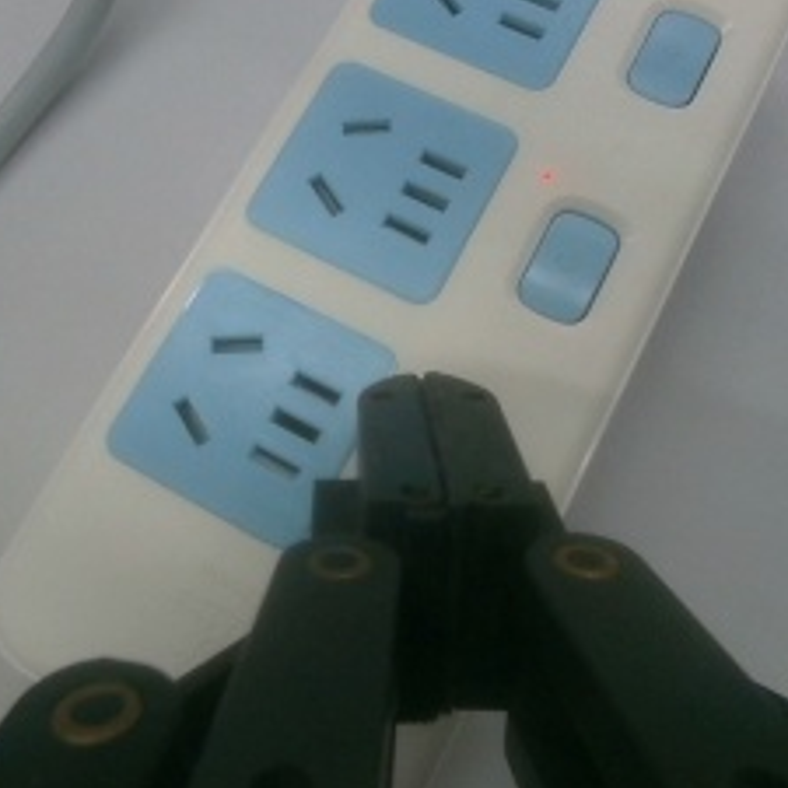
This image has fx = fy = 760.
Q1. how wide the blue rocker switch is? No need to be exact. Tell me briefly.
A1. A grasp on the blue rocker switch requires a jaw opening of about 1 cm.

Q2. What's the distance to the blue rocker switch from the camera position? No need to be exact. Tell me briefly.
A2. The estimated depth of the blue rocker switch from the camera is 12 cm.

